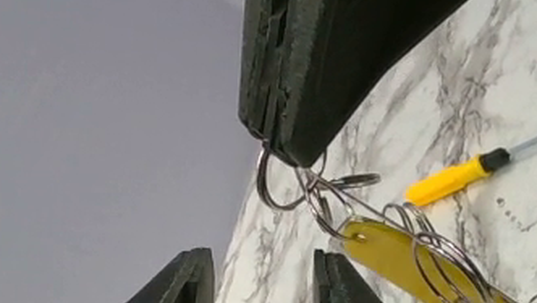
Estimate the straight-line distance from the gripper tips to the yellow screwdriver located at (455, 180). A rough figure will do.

approx 0.37 m

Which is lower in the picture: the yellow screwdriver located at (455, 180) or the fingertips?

the fingertips

